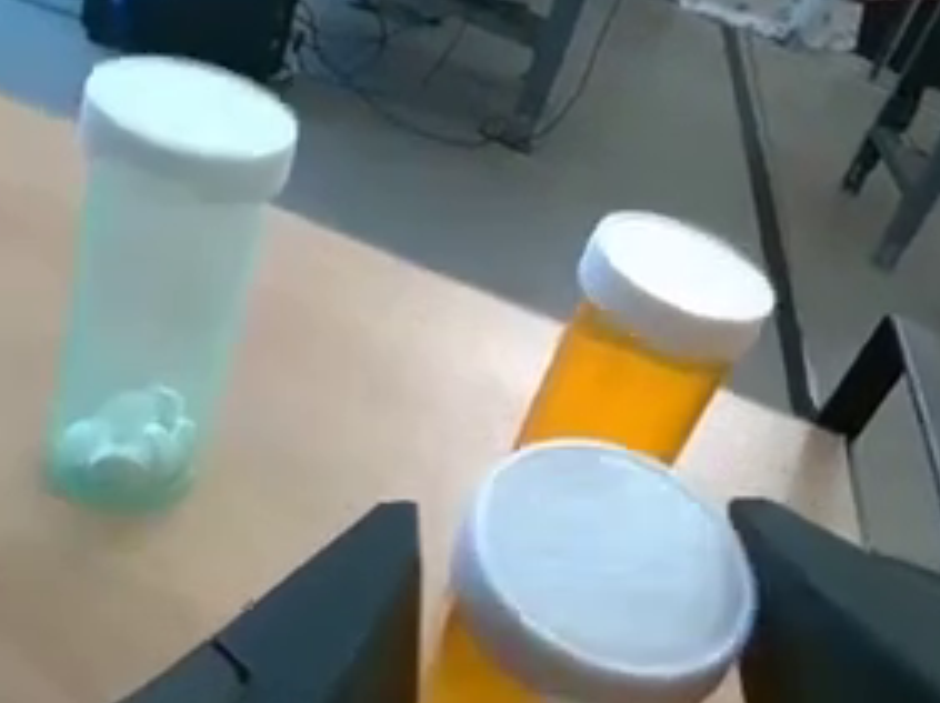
The white cap at (x=605, y=584) is roughly 27 millimeters across.
